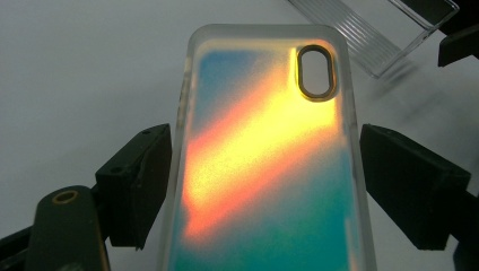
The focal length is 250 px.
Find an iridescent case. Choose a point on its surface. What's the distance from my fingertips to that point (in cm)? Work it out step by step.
Where the fingertips would meet: pixel (261, 139), depth ≈ 11.2 cm
Iridescent case: pixel (267, 212), depth ≈ 8.3 cm
Ahead = object depth − fingertip depth = 8.3 − 11.2 = -2.9 cm
Right of the fingertips ≈ -0.1 cm
Down from the fingertips ≈ 2.4 cm
Total distance = √(ahead² + right² + down²) = √((-2.9)² + (-0.1)² + 2.4²) = 3.8 cm
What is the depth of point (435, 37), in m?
0.38
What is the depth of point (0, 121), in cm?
16.2
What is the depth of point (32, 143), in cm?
16.0
